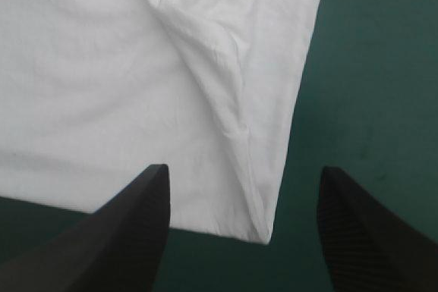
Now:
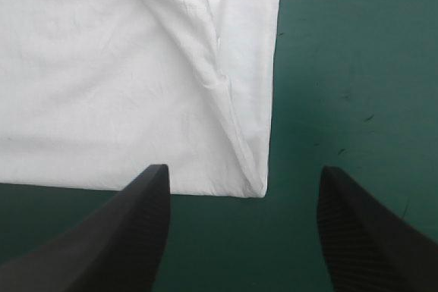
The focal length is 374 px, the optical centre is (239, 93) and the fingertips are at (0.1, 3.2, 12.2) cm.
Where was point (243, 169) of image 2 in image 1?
[251, 217]
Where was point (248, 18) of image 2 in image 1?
[274, 65]
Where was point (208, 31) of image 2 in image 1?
[236, 83]
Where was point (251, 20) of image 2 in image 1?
[277, 67]
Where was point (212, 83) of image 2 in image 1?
[233, 131]
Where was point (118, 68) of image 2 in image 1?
[136, 98]
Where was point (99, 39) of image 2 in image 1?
[118, 66]
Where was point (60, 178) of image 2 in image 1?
[63, 200]
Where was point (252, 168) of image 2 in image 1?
[260, 216]
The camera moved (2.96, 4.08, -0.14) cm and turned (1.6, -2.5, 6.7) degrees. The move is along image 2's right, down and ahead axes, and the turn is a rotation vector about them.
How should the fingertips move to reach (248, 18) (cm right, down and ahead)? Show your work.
In image 1: (274, 65)
Lens distortion: small
Without the rotation = (274, 65) rotated by (-1.6, 2.5, -6.7) degrees = (288, 70)
Parallax in y = 70 - 18 = 52 px
Pixels from centre = 70 - 93 = -23 px
Depth = (focal length * move down - pixels from centre * move ahead) / parallax = (374 * 4.08 - (-23) * (-0.14)) / 52 = (1525.92 - 3.22) / 52 = 1522.7 / 52 = 29.3 cm
Right of the camera = (x - centre x) * depth / focal length = (248 - 239) * 29.3 / 374 = 0.7 cm
Down from the camera = (y - centre y) * depth / focal length = (18 - 93) * 29.3 / 374 = -5.9 cm
From the fingertips = (right, down, depth) - fingertips = (0.7, -5.9, 29.3) - (0.1, 3.2, 12.2) = (0.6, -9.1, 17.1) cm
Would the fingertips close on that exact spot? no
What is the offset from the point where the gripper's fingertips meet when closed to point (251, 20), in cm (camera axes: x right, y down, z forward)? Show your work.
In image 1: (277, 67)
Lens distortion: small
Without the rotation = (277, 67) rotated by (-1.6, 2.5, -6.7) degrees = (291, 72)
Parallax in y = 72 - 20 = 52 px
Pixels from centre = 72 - 93 = -21 px
Depth = (focal length * move down - pixels from centre * move ahead) / parallax = (374 * 4.08 - (-21) * (-0.14)) / 52 = (1525.92 - 2.94) / 52 = 1522.98 / 52 = 29.3 cm
Right of the camera = (x - centre x) * depth / focal length = (251 - 239) * 29.3 / 374 = 0.9 cm
Down from the camera = (y - centre y) * depth / focal length = (20 - 93) * 29.3 / 374 = -5.7 cm
From the fingertips = (right, down, depth) - fingertips = (0.9, -5.7, 29.3) - (0.1, 3.2, 12.2) = (0.8, -8.9, 17.1) cm
Would the fingertips close on that exact spot? no
